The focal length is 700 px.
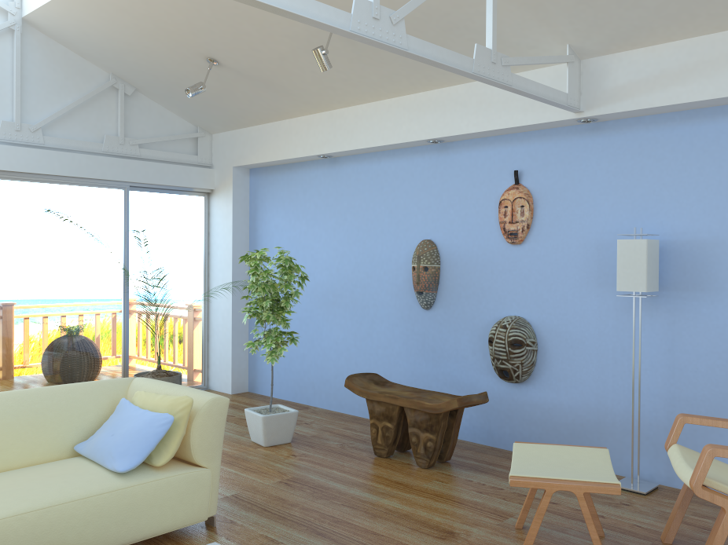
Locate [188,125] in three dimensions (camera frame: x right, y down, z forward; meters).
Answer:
(-1.71, -1.44, 6.83)

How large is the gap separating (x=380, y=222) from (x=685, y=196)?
2398mm

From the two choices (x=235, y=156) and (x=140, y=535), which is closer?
(x=140, y=535)

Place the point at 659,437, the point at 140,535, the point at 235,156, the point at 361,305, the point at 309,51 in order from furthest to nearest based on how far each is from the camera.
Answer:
1. the point at 235,156
2. the point at 361,305
3. the point at 309,51
4. the point at 659,437
5. the point at 140,535

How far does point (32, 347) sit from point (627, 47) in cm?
501

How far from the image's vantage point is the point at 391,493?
13.0 ft

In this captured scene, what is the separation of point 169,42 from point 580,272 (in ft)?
11.5

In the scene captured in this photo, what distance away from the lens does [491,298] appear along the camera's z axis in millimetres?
4922

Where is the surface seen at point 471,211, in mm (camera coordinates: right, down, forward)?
(779, -442, 5034)

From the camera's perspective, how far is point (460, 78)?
15.6ft

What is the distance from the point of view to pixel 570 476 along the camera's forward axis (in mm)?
2956

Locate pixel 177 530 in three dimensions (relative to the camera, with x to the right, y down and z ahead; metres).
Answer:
(-0.91, 1.25, 3.42)

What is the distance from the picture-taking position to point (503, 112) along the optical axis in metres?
4.60

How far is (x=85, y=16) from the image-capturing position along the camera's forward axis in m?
5.37

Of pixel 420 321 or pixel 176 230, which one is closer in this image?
pixel 420 321

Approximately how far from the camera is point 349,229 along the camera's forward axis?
591cm

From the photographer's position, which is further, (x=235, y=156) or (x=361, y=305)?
(x=235, y=156)

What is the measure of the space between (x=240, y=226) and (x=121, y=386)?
3161 mm

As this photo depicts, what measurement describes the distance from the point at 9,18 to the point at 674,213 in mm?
5169

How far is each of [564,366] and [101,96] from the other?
14.9 feet

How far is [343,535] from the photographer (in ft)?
11.0

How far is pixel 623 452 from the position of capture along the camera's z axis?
426cm

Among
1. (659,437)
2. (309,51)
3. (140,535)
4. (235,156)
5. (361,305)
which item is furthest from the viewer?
(235,156)
